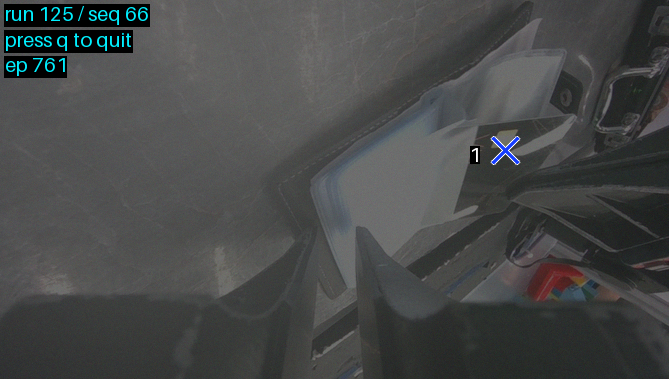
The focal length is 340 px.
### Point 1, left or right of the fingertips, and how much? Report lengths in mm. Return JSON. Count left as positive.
{"left_mm": -79}

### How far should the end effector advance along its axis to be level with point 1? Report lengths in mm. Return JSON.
{"answer_mm": 34}

